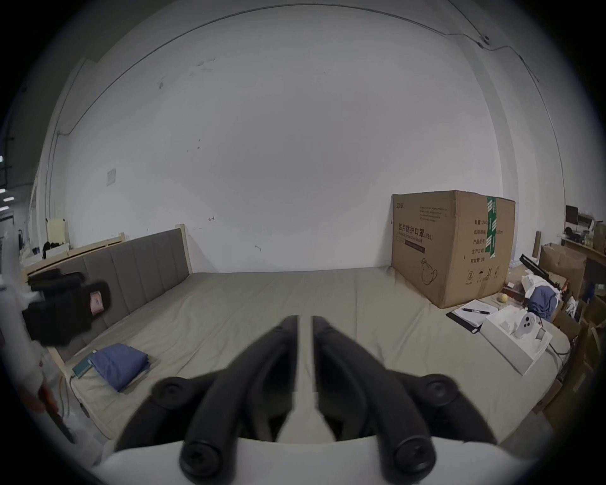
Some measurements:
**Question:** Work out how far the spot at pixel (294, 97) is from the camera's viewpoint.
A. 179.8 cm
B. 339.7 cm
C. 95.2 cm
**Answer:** C

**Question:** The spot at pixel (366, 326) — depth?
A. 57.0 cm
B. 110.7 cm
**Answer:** A

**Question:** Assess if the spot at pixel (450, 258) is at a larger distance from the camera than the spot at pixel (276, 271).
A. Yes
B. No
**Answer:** B

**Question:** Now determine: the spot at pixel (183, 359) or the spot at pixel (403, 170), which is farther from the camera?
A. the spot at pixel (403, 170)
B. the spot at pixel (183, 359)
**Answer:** A

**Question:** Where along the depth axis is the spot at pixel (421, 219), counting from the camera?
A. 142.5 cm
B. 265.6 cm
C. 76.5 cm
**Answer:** C

